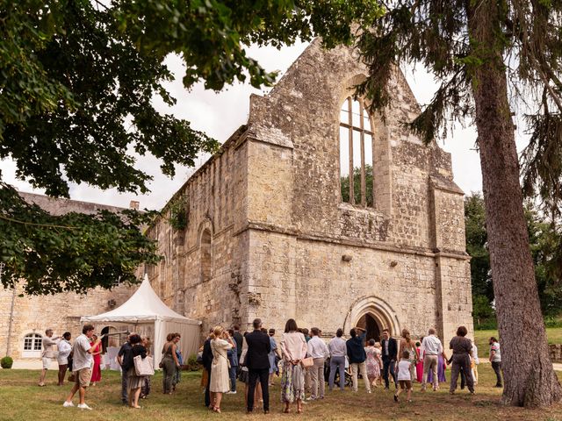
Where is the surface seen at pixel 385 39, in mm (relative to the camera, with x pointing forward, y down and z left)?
(10148, -3235, -1961)

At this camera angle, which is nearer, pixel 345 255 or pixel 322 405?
pixel 322 405

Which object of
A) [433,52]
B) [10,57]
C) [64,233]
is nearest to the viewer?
[10,57]

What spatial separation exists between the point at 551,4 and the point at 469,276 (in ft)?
36.0

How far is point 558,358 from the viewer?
67.7 ft

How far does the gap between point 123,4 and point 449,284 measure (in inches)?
573

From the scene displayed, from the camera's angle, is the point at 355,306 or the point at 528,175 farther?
the point at 355,306

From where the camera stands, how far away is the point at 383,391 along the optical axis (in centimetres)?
1151

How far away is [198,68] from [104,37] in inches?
182

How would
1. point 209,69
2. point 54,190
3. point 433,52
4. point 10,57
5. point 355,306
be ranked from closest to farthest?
point 209,69
point 10,57
point 54,190
point 433,52
point 355,306

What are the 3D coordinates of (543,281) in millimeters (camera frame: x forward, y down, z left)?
(30969, 4065, -15074)

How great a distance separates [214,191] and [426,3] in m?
9.47

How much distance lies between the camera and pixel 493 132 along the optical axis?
32.3 feet

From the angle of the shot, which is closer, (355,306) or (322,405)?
(322,405)

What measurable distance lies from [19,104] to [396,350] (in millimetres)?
9677

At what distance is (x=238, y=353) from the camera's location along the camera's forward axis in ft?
40.0

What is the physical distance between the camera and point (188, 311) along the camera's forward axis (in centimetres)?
1912

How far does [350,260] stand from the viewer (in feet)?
52.1

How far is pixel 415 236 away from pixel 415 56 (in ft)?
28.5

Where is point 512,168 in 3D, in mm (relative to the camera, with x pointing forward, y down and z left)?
(9766, -756, -4196)

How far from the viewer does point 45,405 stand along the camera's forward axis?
30.6 ft

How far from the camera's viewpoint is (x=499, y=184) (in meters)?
9.66

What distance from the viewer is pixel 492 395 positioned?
34.7 ft
